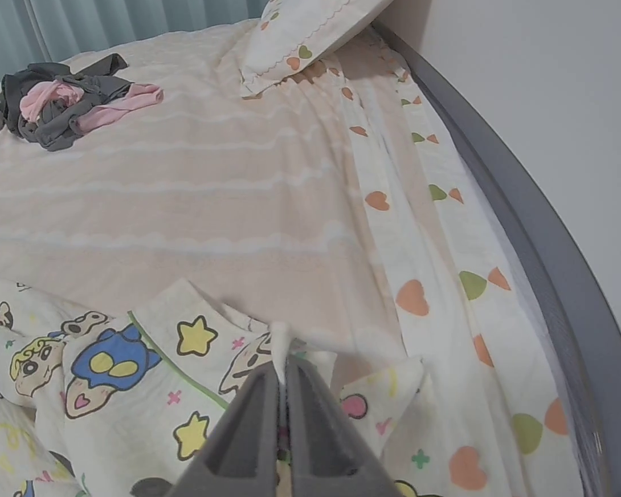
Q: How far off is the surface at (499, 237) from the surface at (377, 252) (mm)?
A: around 125 mm
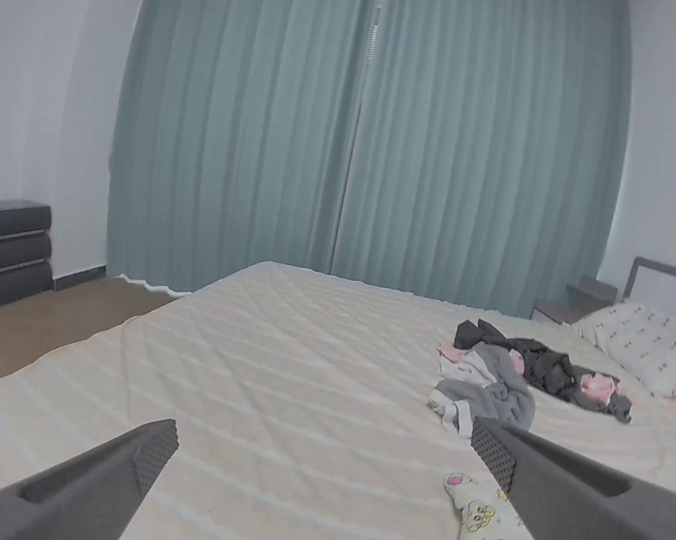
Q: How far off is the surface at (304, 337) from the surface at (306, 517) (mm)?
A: around 542 mm
